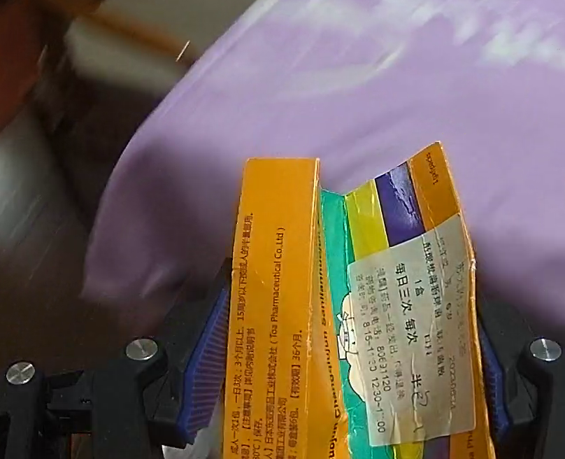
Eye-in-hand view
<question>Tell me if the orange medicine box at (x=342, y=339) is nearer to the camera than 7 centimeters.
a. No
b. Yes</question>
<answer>a</answer>
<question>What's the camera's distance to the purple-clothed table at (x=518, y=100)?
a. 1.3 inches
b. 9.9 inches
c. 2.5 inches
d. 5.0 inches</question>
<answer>b</answer>
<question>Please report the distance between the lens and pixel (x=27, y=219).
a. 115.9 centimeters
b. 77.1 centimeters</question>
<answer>a</answer>
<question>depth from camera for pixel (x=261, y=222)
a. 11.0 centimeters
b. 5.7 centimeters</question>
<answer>a</answer>
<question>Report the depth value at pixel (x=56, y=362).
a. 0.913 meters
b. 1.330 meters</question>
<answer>a</answer>
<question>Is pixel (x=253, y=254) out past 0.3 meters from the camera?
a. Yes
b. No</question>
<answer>b</answer>
